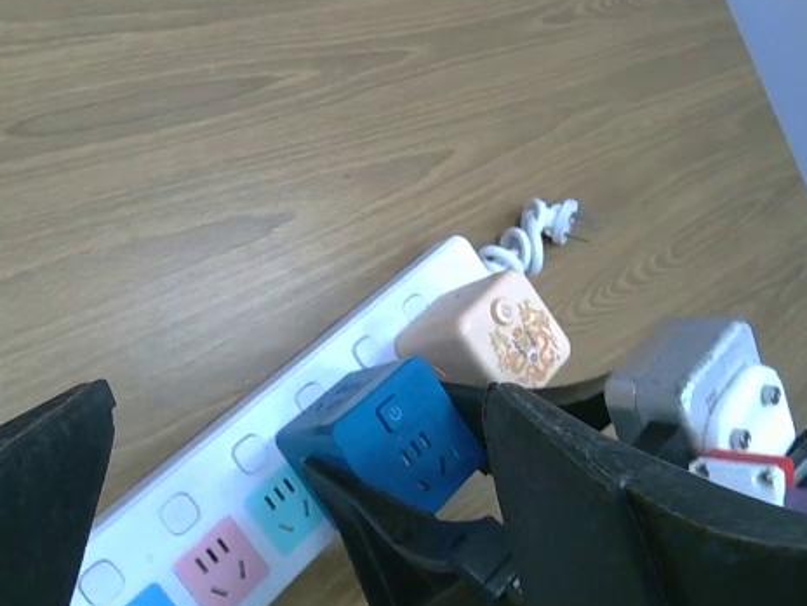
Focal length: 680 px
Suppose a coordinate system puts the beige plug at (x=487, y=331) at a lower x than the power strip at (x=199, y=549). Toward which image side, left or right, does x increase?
Left.
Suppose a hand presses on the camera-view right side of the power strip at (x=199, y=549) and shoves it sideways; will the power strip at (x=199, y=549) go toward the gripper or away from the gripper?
Away from the gripper.
